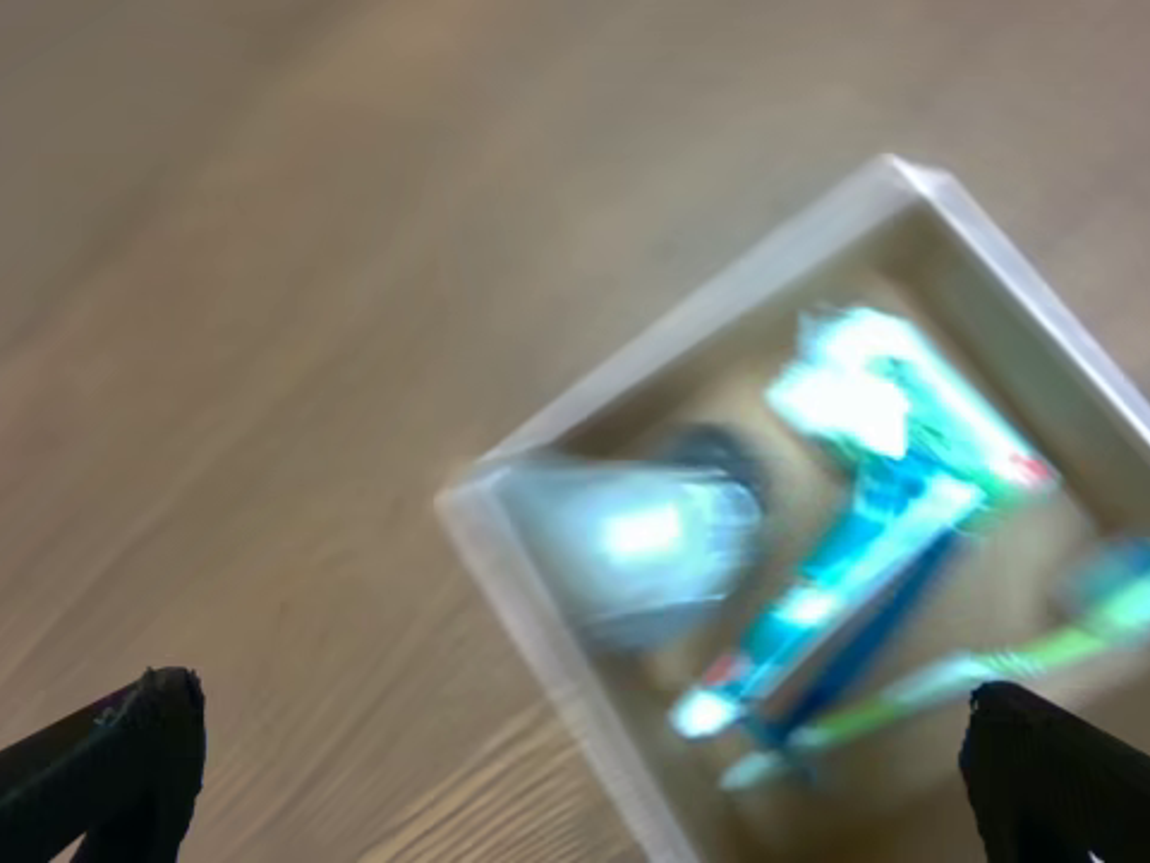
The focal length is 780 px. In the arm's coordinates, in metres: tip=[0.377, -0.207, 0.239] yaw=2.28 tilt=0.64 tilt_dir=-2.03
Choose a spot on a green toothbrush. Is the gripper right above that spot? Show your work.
Green toothbrush: at (1139, 586)
Where the gripper would land: (748, 582)
Offset right in the image ≈ 0.130 m
Offset up in the image ≈ 0.004 m
Image right, in the arm's axes = (cos(yaw), sin(yaw)) = (cos(2.28), sin(2.28)) = (-0.651, 0.759)
Image up, in the arm's axes = (-sin(yaw), cos(yaw)) = (-0.759, -0.651)
Move = offset right * image right + offset up * image up = 0.130 * (-0.651, 0.759) + 0.004 * (-0.759, -0.651) = (-0.088, 0.096) m
New position = tip + move = (0.377, -0.207) + (-0.088, 0.096) = (0.289, -0.111) m
Distance to move = sqrt((-0.088)^2 + 0.096^2) = 0.130 m
Lined up (within 0.02 m)? 0.130 >= 0.02, so no
